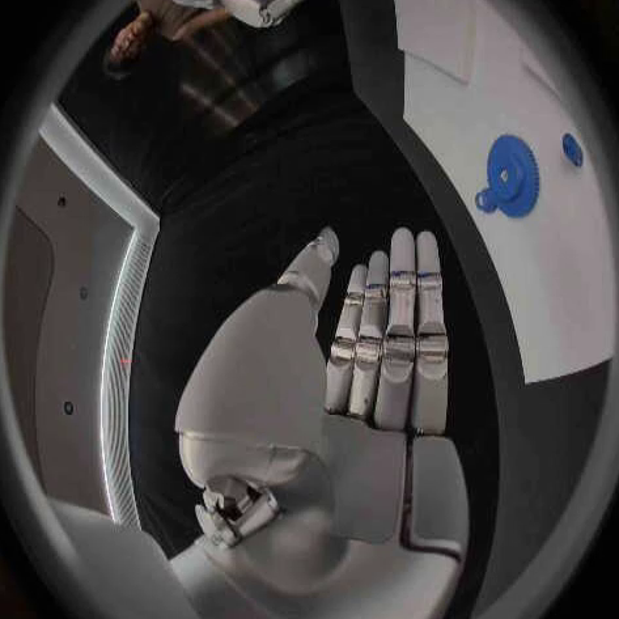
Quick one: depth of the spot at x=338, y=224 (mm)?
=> About 745 mm.
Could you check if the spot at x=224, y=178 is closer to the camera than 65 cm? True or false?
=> False.
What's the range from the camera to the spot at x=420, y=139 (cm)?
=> About 20.8 cm.
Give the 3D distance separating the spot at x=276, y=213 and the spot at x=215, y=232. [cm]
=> About 44.0 cm.
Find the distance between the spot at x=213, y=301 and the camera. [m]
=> About 0.873 m.
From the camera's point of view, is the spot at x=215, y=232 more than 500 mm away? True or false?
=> True.
